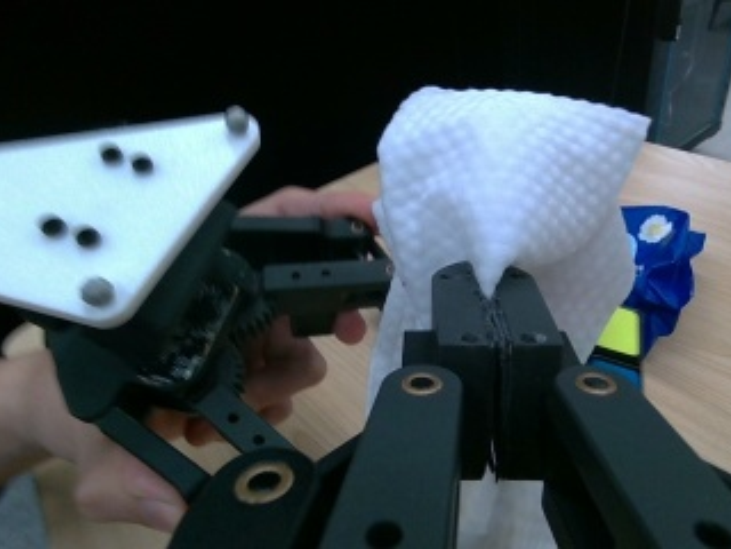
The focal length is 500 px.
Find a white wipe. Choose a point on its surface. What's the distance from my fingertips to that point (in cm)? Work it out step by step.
Where the fingertips would meet: at (476, 303), depth: about 11.2 cm
White wipe: at (508, 163), depth: about 10.0 cm
Ahead = object depth - fingertip depth = 10.0 - 11.2 = -1.2 cm
Right of the fingertips: about 0.5 cm
Down from the fingertips: about -2.9 cm
Distance = sqrt(ahead^2 + right^2 + down^2) = sqrt((-1.2)^2 + 0.5^2 + (-2.9)^2) = 3.2 cm
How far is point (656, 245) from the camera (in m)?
0.337
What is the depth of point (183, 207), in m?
0.108
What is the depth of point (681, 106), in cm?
165.8
